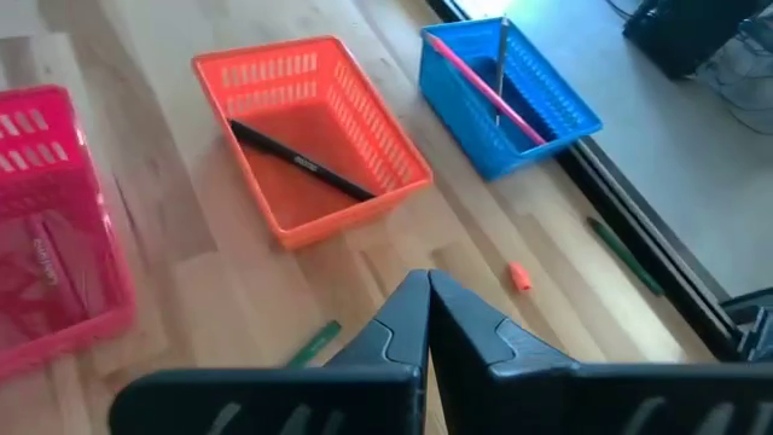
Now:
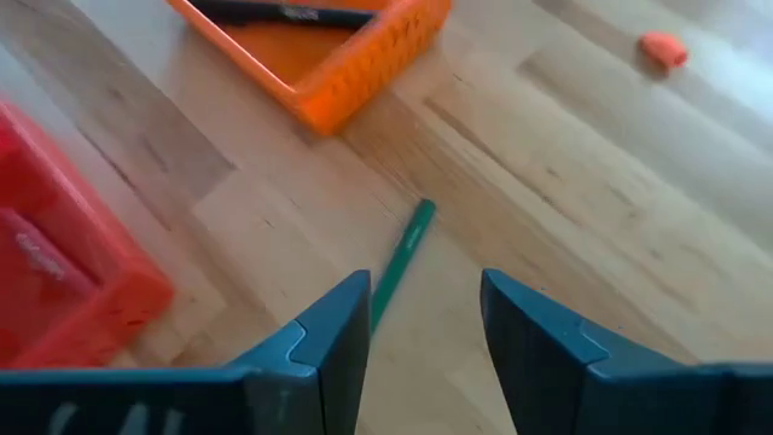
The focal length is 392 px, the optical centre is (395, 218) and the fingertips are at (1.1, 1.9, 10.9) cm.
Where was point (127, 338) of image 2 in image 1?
[81, 348]
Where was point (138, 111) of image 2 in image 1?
[164, 182]
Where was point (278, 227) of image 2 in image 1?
[228, 302]
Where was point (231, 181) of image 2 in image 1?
[208, 257]
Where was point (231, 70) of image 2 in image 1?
[239, 180]
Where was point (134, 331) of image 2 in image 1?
[90, 344]
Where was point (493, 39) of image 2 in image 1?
[422, 228]
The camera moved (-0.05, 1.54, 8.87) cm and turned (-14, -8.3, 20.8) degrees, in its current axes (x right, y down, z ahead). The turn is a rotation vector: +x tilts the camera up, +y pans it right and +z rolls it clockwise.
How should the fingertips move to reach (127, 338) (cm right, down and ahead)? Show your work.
In image 1: (81, 348)
Lens distortion: small
Corrected for the turn = (81, 348) rotated by (14, 8.3, -20.8) degrees = (221, 320)
Parallax in x = 221 − 127 = 94 px
Pixels from centre = 221 − 395 = -174 px
Depth = (focal length × move right − pixels from centre × move ahead) / parallax = (392 × (-0.05) − (-174) × 8.87) / 94 = (-19.6 − (-1543.38)) / 94 = 1523.78 / 94 = 16.2 cm
Right of the camera = (x − centre x) × depth / focal length = (127 − 395) × 16.2 / 392 = -11.1 cm
Down from the camera = (y − centre y) × depth / focal length = (338 − 218) × 16.2 / 392 = 5.0 cm
Offset = (right, down, depth) − fingertips = (-11.1, 5.0, 16.2) − (1.1, 1.9, 10.9) = (-12.2, 3.1, 5.3) cm
Would closing now pinch that exact spot? no
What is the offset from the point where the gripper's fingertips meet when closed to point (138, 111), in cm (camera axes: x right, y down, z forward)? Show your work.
In image 1: (164, 182)
Lens distortion: small
Corrected for the turn = (164, 182) rotated by (14, 8.3, -20.8) degrees = (215, 162)
Parallax in x = 215 − 138 = 77 px
Pixels from centre = 215 − 395 = -180 px
Depth = (focal length × move right − pixels from centre × move ahead) / parallax = (392 × (-0.05) − (-180) × 8.87) / 77 = (-19.6 − (-1596.6)) / 77 = 1577 / 77 = 20.5 cm
Right of the camera ≈ -13.6 cm
Down from the camera ≈ -5.7 cm
Offset = (right, down, depth) − fingertips = (-13.6, -5.7, 20.5) − (1.1, 1.9, 10.9) = (-14.7, -7.6, 9.6) cm
Would closing now pinch that exact spot? no
